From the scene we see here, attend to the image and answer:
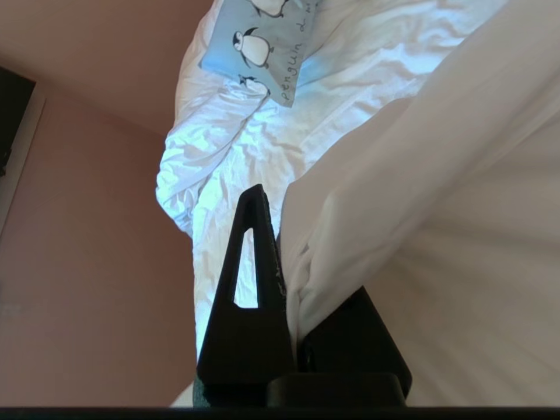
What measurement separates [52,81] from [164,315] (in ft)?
5.28

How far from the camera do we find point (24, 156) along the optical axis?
73.33 inches

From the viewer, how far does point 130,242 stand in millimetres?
2035

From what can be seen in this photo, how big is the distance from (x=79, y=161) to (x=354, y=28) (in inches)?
70.14

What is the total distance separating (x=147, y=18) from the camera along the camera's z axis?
6.851 feet

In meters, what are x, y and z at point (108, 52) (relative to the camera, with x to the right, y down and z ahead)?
(-1.044, -0.955, 2.173)

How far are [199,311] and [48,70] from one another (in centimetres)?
196.4

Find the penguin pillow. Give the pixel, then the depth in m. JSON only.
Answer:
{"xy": [261, 41], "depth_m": 0.928}

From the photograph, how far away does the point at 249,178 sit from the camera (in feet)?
3.62

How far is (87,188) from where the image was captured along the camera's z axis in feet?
6.67

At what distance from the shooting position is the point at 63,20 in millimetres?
1971

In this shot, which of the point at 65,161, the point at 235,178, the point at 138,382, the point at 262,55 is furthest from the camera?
the point at 65,161

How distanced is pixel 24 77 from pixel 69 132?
44.0 centimetres

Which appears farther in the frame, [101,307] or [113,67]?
[113,67]

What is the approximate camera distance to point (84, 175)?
2.07 m

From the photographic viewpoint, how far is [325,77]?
0.99 meters

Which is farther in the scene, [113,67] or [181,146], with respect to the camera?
[113,67]

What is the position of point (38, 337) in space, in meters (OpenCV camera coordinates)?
(-1.014, 0.534, 1.471)
